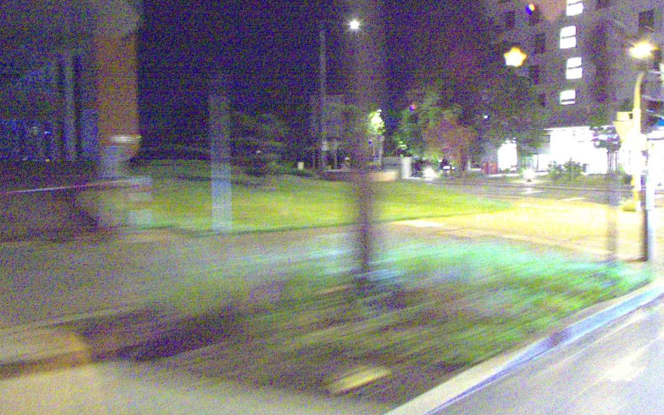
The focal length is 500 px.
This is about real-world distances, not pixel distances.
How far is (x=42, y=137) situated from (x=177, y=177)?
45327 mm

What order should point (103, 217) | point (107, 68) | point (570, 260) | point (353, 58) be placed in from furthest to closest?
point (107, 68) → point (103, 217) → point (570, 260) → point (353, 58)

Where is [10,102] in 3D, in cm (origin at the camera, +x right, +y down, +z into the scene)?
(-3080, -967, 4665)

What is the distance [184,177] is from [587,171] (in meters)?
36.1

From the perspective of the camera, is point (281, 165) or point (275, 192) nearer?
point (275, 192)

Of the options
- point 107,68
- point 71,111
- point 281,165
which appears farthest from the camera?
point 71,111

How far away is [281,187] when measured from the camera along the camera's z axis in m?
16.2

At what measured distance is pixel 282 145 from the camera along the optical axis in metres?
16.3

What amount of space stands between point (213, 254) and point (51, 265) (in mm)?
2062

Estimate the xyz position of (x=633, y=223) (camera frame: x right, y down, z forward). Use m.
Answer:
(7.93, 0.39, 13.43)

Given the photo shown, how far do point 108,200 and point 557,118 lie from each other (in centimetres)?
4528

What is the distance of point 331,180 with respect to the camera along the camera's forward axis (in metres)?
19.3

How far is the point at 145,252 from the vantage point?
7.32 meters

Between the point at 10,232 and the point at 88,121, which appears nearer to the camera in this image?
the point at 10,232

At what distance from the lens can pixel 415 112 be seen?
129 ft

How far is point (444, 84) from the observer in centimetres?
3780

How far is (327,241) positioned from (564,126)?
47.0 metres

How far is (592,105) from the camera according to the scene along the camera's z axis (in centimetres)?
4473

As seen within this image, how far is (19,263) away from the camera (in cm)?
629

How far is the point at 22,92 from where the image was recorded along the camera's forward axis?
4733cm

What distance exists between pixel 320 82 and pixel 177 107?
175 feet

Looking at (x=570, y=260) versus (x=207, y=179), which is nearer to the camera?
(x=570, y=260)

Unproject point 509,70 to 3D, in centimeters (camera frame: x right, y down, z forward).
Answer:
(1376, -1020, 3849)
